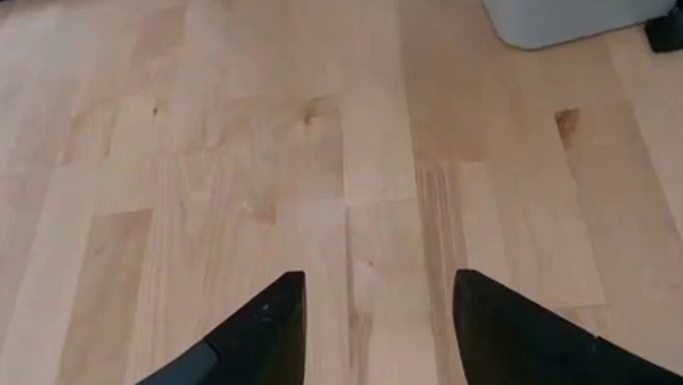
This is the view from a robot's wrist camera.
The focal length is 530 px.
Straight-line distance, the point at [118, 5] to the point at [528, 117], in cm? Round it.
40 cm

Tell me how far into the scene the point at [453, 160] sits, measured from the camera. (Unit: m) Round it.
0.34 m

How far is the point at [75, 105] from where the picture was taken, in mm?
446 mm

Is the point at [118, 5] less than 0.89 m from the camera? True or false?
true

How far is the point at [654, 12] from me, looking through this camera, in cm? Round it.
36 cm

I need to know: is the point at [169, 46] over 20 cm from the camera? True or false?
true

